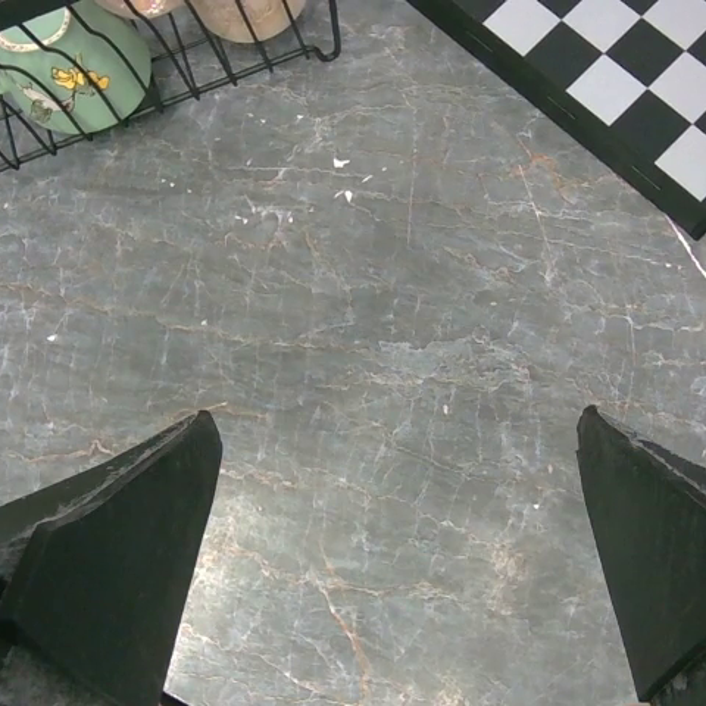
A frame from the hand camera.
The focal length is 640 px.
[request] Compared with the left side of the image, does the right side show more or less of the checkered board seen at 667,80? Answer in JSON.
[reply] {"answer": "more"}
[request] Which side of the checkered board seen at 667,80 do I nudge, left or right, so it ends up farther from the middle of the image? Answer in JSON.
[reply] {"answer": "left"}
